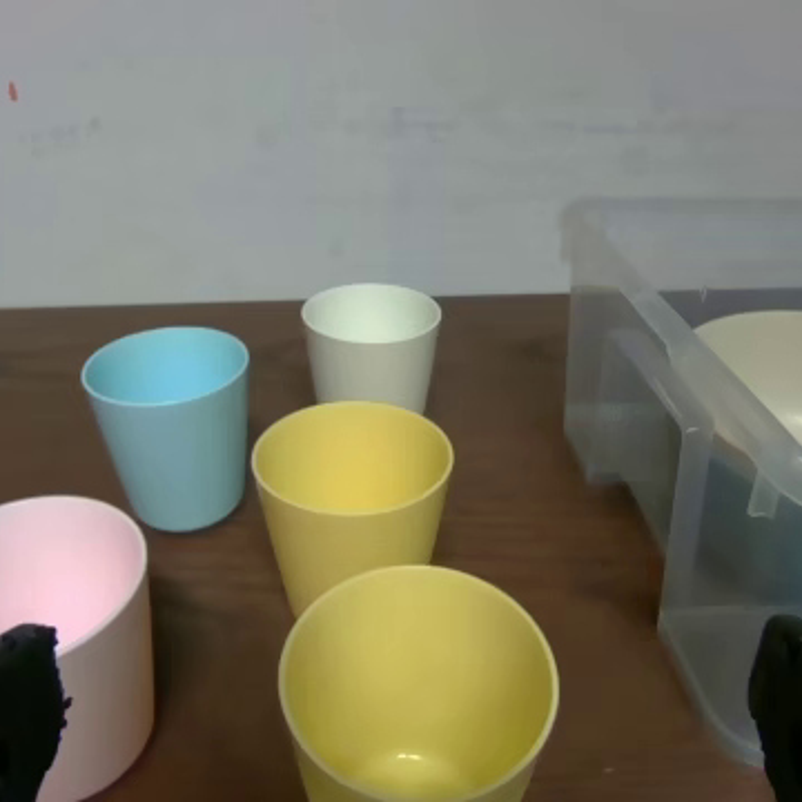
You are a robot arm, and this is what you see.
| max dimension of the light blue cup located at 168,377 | 10 centimeters |
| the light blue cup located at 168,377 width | 7 centimeters |
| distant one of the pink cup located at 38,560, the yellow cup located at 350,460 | the yellow cup |
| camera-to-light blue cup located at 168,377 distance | 36 centimeters |
